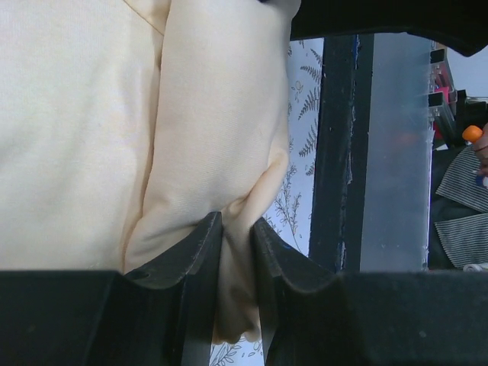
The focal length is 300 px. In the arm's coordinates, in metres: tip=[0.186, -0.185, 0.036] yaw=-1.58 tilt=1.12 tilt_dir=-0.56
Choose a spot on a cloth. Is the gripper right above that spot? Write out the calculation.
Cloth: pixel (145, 107)
Where the gripper would land: (210, 219)
Offset right in the picture ≈ -0.041 m
Offset up in the picture ≈ 0.053 m
Picture right, in the arm's axes = (cos(yaw), sin(yaw)) = (cos(-1.58), sin(-1.58)) = (-0.009, -1.000)
Picture up, in the arm's axes = (-sin(yaw), cos(yaw)) = (1.000, -0.009)
Move = offset right * picture right + offset up * picture up = -0.041 * (-0.009, -1.000) + 0.053 * (1.000, -0.009) = (0.053, 0.041) m
Goal = tip + move = (0.186, -0.185) + (0.053, 0.041) = (0.239, -0.144) m
Distance to move = sqrt(0.053^2 + 0.041^2) = 0.067 m
Lined up (within 0.02 m)? 0.067 >= 0.02, so no
